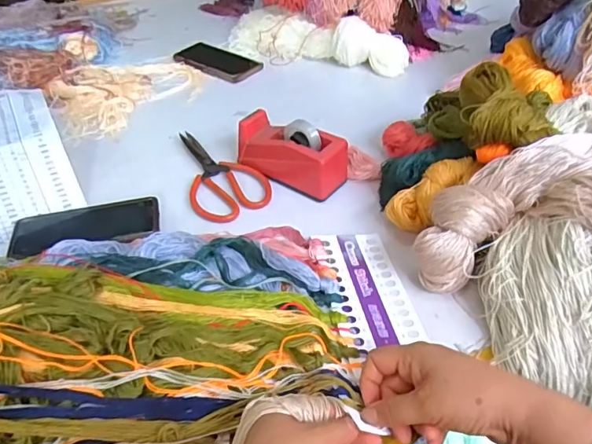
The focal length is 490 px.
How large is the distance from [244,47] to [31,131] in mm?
456

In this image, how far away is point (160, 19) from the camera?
1.10 metres

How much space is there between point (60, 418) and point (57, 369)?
0.04 m

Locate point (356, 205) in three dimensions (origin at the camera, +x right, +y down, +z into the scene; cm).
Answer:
(7.8, -2.1, 62.5)

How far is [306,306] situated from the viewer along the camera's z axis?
48.4 centimetres

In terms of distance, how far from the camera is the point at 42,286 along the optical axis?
45.3 cm

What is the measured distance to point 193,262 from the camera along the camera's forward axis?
500 mm

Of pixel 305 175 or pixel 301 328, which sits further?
pixel 305 175

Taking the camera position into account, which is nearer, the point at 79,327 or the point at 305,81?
the point at 79,327

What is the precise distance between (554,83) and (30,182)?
70.9 cm

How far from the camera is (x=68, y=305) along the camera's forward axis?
437 millimetres

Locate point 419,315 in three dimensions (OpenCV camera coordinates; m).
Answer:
(0.127, 0.097, 0.498)

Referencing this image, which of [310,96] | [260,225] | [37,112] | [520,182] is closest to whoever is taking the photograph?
[520,182]

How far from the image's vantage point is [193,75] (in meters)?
0.89

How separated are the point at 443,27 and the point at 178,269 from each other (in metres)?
0.83

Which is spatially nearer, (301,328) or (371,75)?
(301,328)

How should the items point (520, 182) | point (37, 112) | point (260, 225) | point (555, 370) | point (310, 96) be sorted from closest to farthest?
point (555, 370), point (520, 182), point (260, 225), point (37, 112), point (310, 96)

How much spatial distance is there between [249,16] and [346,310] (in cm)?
72.0

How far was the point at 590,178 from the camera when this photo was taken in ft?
1.46

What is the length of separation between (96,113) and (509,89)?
61.4 centimetres

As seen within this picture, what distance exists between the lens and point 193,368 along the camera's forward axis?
17.17 inches

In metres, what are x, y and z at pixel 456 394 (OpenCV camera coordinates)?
(0.118, 0.126, 0.351)

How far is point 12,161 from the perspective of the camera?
0.61 metres
